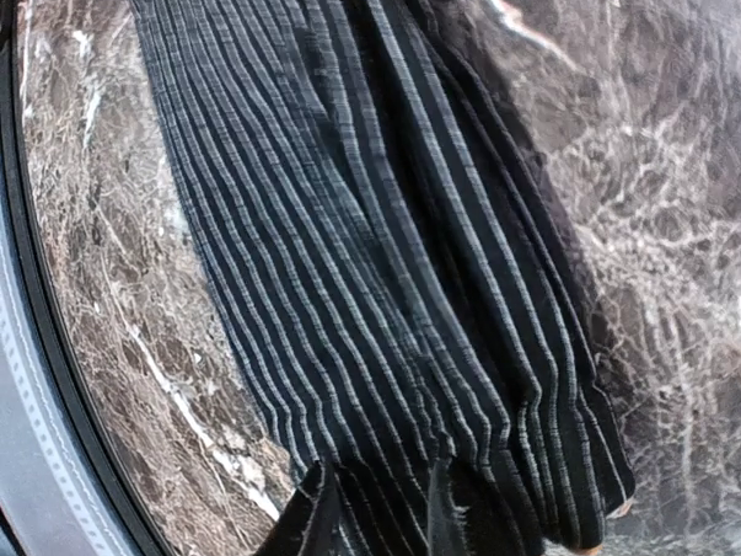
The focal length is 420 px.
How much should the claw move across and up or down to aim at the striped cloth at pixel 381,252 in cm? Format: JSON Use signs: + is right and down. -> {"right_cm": -0.1, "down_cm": -5.1}
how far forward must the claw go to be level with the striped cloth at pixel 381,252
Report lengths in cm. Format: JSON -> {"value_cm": 3.0}
